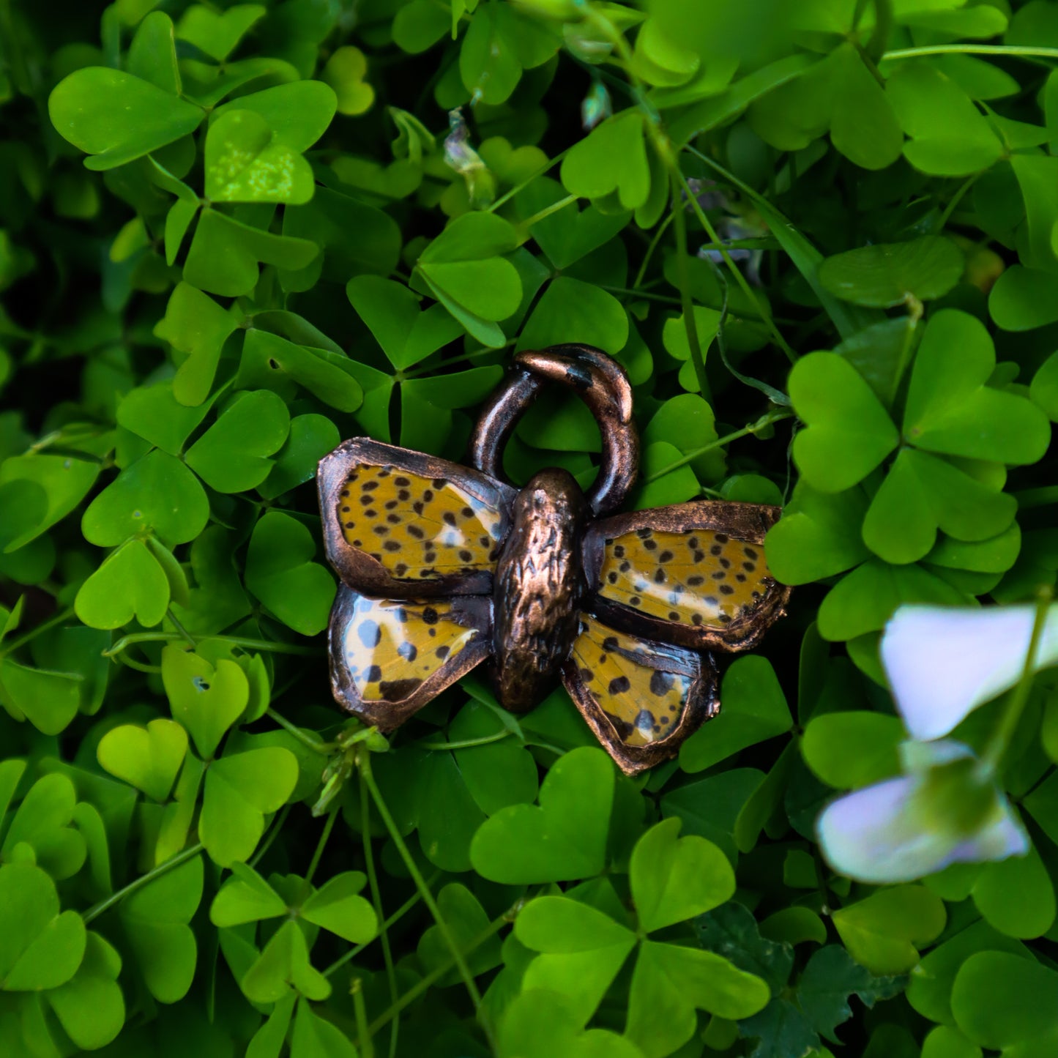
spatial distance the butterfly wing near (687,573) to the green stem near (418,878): 3.2cm.
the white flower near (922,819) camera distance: 9.5cm.
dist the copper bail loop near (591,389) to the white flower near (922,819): 4.3cm.
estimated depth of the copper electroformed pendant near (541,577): 11.0cm.
